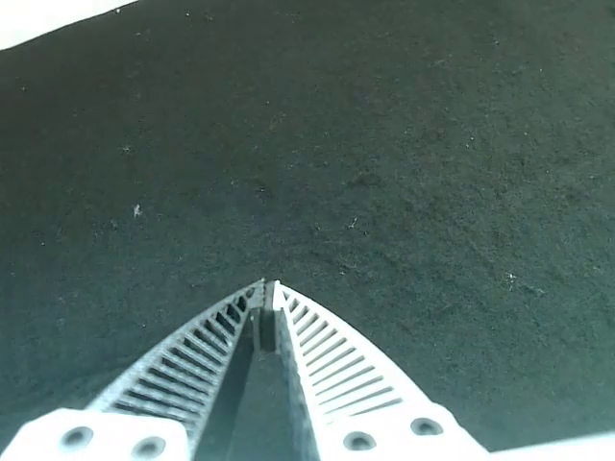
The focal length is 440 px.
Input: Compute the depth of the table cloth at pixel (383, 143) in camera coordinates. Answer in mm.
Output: Roughly 268mm from the viewpoint.
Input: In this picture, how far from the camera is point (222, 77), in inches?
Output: I'd say 11.4in.
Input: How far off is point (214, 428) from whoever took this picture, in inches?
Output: 3.6in, roughly.
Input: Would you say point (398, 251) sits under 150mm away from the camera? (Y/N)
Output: N
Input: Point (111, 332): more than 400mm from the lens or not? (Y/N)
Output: N
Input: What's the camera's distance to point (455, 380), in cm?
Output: Estimated at 22.0cm.
